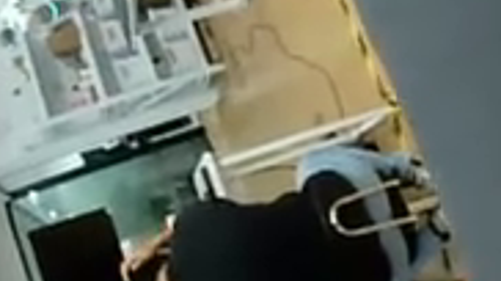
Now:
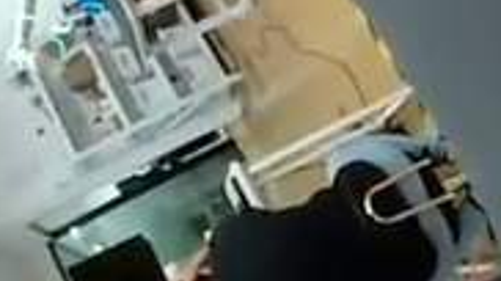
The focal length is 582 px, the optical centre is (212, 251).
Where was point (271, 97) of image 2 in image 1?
[248, 93]
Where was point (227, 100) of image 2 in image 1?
[204, 89]
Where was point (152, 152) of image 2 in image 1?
[122, 128]
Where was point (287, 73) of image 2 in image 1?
[269, 72]
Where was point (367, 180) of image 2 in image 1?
[336, 191]
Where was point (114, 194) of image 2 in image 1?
[78, 163]
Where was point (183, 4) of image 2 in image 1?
out of view
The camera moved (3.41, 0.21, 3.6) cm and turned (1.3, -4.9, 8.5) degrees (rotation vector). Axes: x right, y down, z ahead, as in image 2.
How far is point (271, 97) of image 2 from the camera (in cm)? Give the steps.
In image 1: (248, 93)
Lens distortion: small
Without the rotation = (248, 93) rotated by (-1.3, 4.9, -8.5) degrees = (275, 99)
Parallax in x = 275 - 271 = 4 px, too small to triangulate
Depth ≈ 394.2 cm
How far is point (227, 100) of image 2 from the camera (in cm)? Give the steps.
In image 1: (204, 89)
Lens distortion: small
Without the rotation = (204, 89) rotated by (-1.3, 4.9, -8.5) degrees = (231, 102)
Parallax in x = 231 - 227 = 4 px, too small to triangulate
Depth ≈ 488.8 cm
